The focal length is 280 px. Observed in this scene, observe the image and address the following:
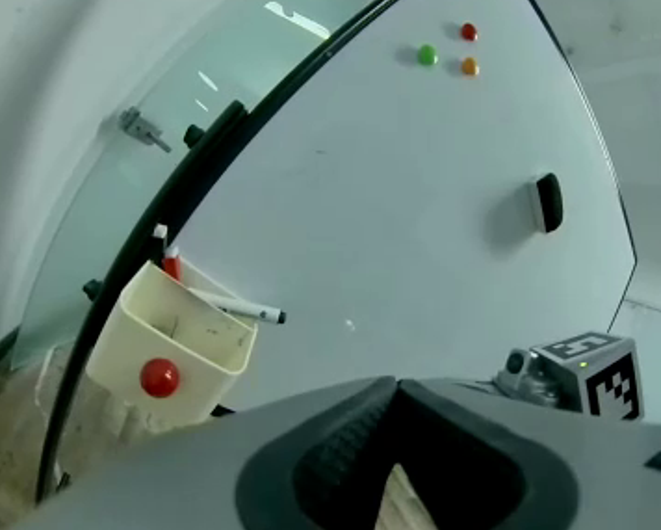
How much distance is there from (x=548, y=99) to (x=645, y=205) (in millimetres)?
3156

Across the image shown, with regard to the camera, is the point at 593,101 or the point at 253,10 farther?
the point at 593,101

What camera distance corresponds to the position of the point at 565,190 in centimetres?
42.8

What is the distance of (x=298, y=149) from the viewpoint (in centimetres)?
30.1

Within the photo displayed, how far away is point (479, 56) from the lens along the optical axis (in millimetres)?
317

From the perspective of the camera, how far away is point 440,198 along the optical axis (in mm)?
357

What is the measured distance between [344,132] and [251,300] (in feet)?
0.72

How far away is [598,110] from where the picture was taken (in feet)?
5.22

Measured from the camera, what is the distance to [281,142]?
0.29 m

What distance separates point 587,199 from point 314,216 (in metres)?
0.62

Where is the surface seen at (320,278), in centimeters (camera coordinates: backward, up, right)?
(-34.2, -1.6, -1.2)

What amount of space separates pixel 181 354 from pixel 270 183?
188mm

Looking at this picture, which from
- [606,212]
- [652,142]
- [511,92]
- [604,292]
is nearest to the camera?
[511,92]

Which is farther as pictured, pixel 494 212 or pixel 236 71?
pixel 236 71

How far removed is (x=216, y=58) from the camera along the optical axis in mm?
866

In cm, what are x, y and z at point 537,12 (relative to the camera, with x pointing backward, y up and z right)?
(-31.6, 49.1, 37.0)

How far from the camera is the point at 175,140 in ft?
3.08

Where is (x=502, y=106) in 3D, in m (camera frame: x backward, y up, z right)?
(-0.347, 0.253, 0.263)

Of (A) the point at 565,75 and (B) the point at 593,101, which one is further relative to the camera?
(B) the point at 593,101

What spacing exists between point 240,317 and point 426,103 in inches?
13.52

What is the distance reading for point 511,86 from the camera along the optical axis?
1.122 ft

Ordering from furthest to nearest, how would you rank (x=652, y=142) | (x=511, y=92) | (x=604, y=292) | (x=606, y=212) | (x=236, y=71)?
(x=652, y=142) > (x=236, y=71) > (x=604, y=292) > (x=606, y=212) > (x=511, y=92)

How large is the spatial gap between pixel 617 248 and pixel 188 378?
3.318 ft
